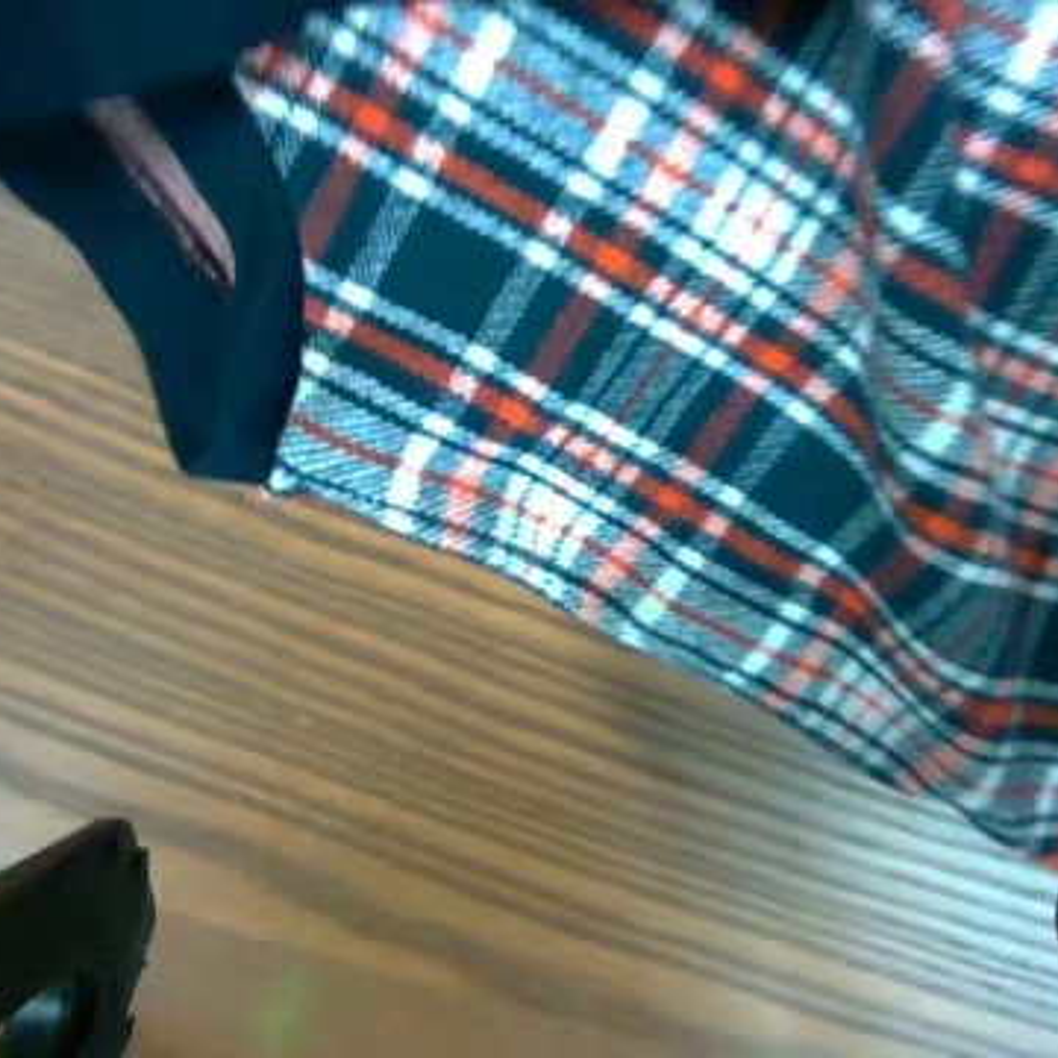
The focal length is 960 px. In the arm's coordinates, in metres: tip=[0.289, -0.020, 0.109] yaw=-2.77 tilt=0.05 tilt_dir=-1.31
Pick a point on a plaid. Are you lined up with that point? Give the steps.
Plaid: pixel (947, 339)
Spot straight below the gripper: (607, 473)
Offset right in the picture ≈ 0.060 m
Offset up in the picture ≈ 0.033 m
Picture right, in the arm's axes = (cos(yaw), sin(yaw)) = (cos(-2.77), sin(-2.77)) = (-0.932, -0.363)
Picture up, in the arm's axes = (-sin(yaw), cos(yaw)) = (0.363, -0.932)
Move = offset right × picture right + offset up × picture up = 0.060 × (-0.932, -0.363) + 0.033 × (0.363, -0.932) = (-0.044, -0.053) m
New position = tip + move = (0.289, -0.020) + (-0.044, -0.053) = (0.245, -0.073) m
Distance to move = √((-0.044)² + (-0.053)²) = 0.069 m
Lined up (within 0.02 m)? 0.069 ≥ 0.02, so no
